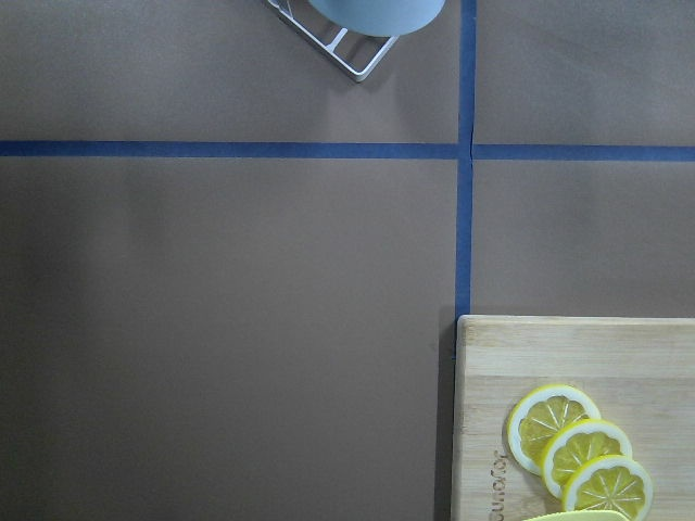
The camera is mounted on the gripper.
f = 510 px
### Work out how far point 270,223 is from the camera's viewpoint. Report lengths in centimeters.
About 32.8cm from the camera.

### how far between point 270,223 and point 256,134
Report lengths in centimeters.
approx 5.8cm

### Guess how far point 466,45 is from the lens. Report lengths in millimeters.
Around 323mm.

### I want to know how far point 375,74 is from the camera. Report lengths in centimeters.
Somewhere near 32.4cm.

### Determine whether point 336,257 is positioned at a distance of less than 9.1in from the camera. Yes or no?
no

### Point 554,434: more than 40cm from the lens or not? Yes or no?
no

